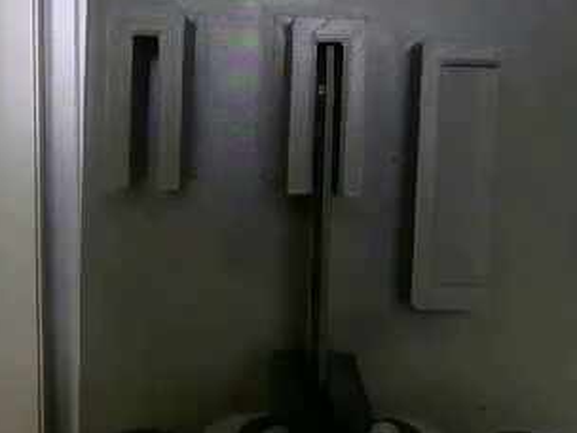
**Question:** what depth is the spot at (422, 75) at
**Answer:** 15.8 centimeters.

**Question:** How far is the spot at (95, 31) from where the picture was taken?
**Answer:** 15.8 centimeters.

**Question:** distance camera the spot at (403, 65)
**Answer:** 16.5 centimeters.

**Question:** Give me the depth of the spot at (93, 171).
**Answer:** 16.5 centimeters.

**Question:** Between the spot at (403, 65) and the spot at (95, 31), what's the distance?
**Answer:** 6.8 centimeters.

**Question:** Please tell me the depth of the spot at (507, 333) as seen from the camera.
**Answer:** 17.6 centimeters.

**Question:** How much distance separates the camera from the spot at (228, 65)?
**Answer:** 16.3 centimeters.

